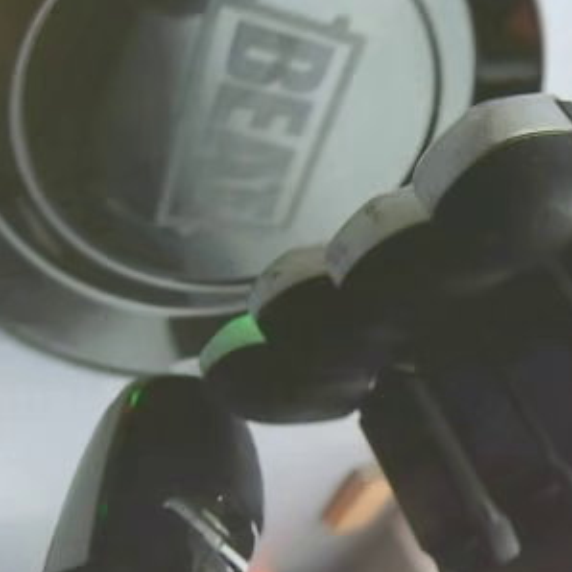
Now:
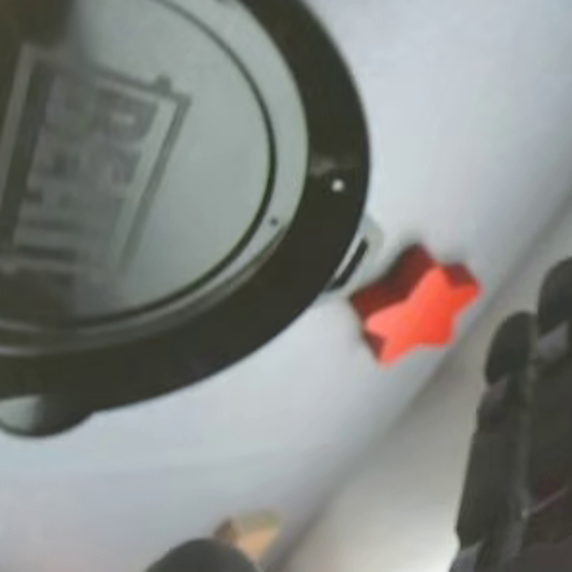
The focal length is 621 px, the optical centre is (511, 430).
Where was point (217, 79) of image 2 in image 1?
[391, 14]
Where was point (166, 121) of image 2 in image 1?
[341, 65]
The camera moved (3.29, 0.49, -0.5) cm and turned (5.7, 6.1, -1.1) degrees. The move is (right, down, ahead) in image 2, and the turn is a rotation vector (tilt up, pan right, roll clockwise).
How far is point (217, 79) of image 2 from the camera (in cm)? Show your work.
In image 1: (391, 14)
Lens distortion: small
With the camera's turn undone = (391, 14) rotated by (-5.7, -6.1, 1.1) degrees = (337, 87)
Disparity in x = 337 - 217 = 120 px
Pixels from centre = 337 - 511 = -174 px
Depth = (focal length * move right - pixels from centre * move ahead) / disparity = (621 * 3.29 - (-174) * (-0.5)) / 120 = (2043.09 - 87) / 120 = 1956.09 / 120 = 16.3 cm
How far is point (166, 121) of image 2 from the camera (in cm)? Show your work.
In image 1: (341, 65)
Lens distortion: small
With the camera's turn undone = (341, 65) rotated by (-5.7, -6.1, 1.1) degrees = (285, 129)
Disparity in x = 285 - 166 = 119 px
Pixels from centre = 285 - 511 = -226 px
Depth = (focal length * move right - pixels from centre * move ahead) / disparity = (621 * 3.29 - (-226) * (-0.5)) / 119 = (2043.09 - 113) / 119 = 1930.09 / 119 = 16.2 cm
